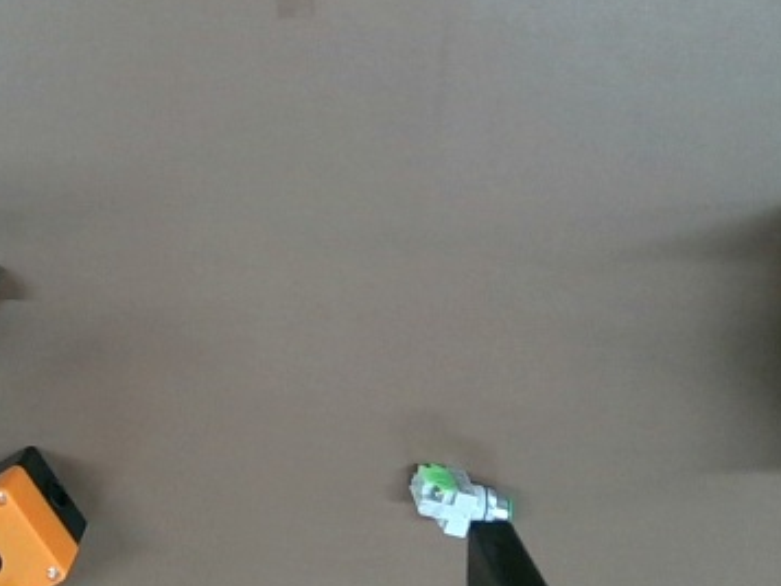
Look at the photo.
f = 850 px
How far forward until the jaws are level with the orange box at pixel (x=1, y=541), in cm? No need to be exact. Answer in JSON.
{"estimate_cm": 34}
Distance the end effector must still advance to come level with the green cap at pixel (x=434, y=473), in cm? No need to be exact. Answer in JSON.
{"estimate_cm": 39}
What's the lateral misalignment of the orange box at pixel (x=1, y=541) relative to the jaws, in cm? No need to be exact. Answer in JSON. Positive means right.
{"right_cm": -16}
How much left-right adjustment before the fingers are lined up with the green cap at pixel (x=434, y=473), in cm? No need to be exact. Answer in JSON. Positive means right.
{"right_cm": 11}
